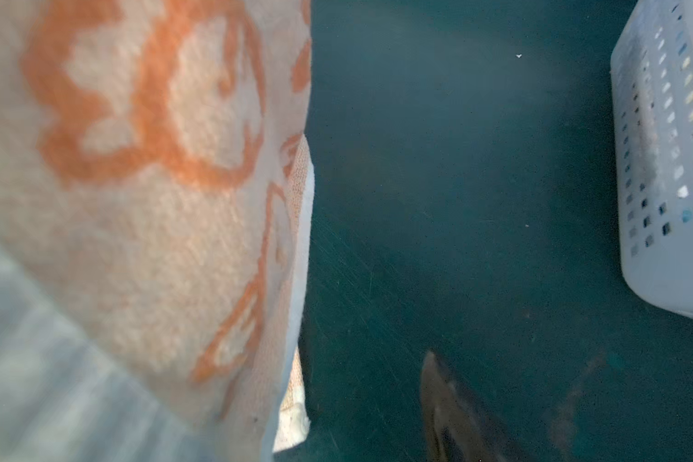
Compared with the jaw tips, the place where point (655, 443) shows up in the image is lower.
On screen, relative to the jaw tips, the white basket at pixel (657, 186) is higher.
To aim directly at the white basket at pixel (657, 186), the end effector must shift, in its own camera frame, up.
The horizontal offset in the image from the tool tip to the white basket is 7.6 inches right.
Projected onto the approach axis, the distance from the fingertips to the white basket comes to 3.4 inches.
